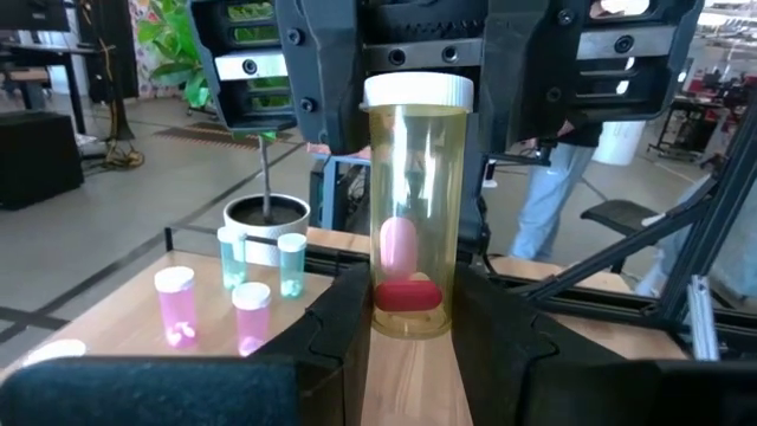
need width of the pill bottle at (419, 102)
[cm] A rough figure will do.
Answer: roughly 2 centimeters
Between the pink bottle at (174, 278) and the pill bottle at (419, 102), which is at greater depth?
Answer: The pink bottle is farther.
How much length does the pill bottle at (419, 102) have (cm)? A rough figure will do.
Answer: Roughly 6 centimeters.
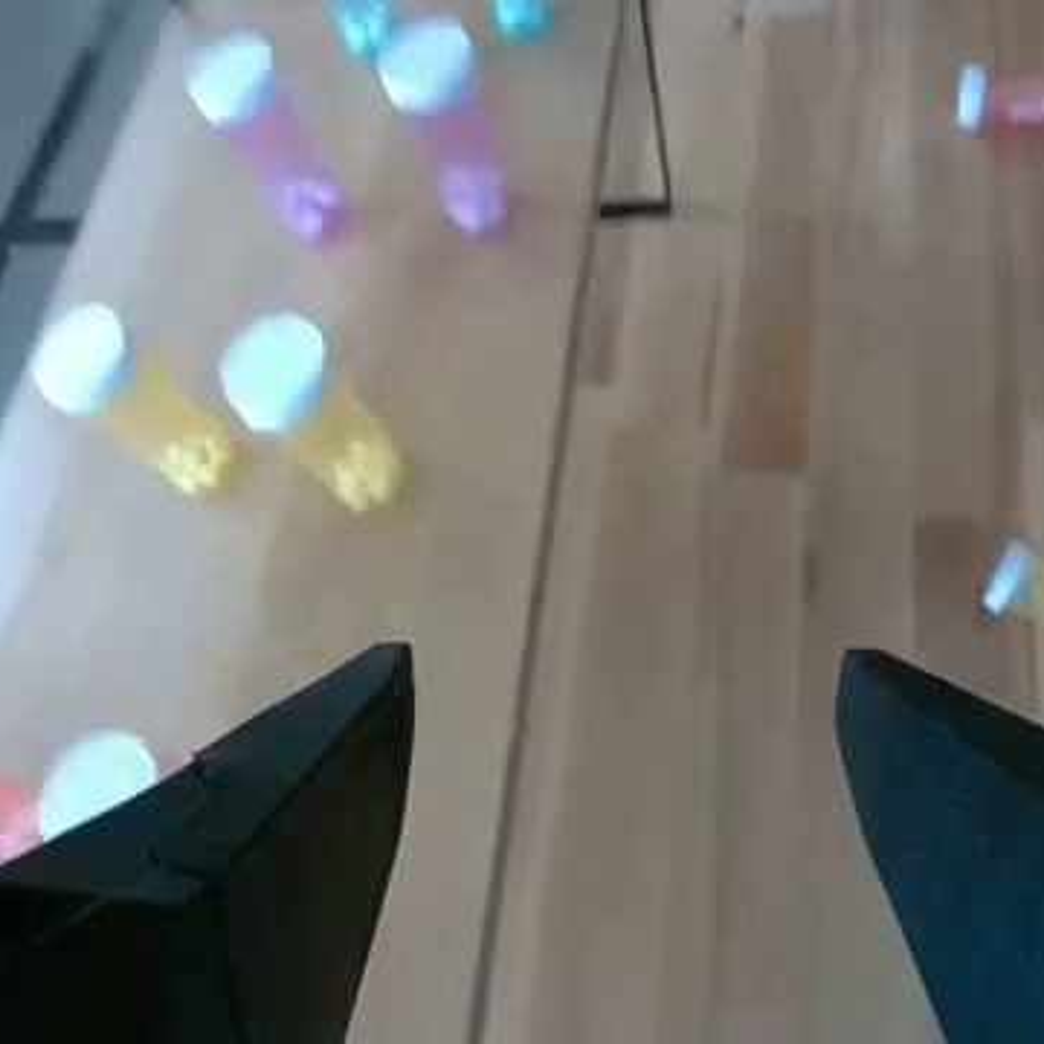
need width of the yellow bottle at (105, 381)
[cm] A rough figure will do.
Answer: roughly 2 centimeters
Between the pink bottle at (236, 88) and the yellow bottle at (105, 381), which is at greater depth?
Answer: The pink bottle is farther.
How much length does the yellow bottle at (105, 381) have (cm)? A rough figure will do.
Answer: Roughly 6 centimeters.
